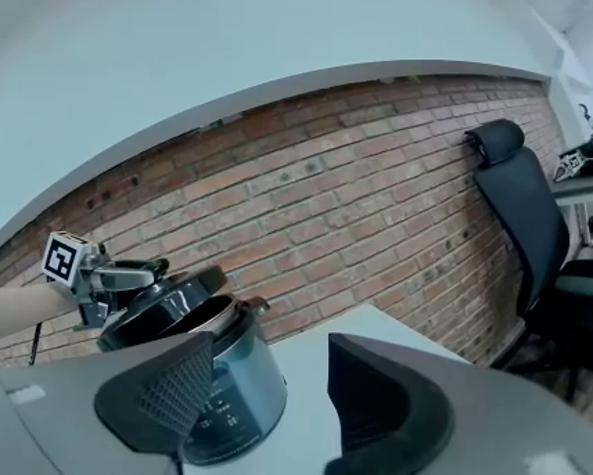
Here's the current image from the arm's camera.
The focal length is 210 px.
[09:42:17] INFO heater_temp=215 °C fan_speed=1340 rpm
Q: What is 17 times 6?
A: 17 times 6 is 102.
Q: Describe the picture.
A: A gripper's dark jaws face a cooker on a white table, while another gripper with a black-and-white marker is by its lid, with a brick wall and a black office chair behind.
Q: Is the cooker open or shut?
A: The cooker is open, with its lid raised.
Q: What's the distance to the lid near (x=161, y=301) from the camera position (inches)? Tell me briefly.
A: About 8 in from the camera.
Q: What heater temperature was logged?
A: 215 °C
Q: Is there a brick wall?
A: Yes, a brick wall runs across the background.
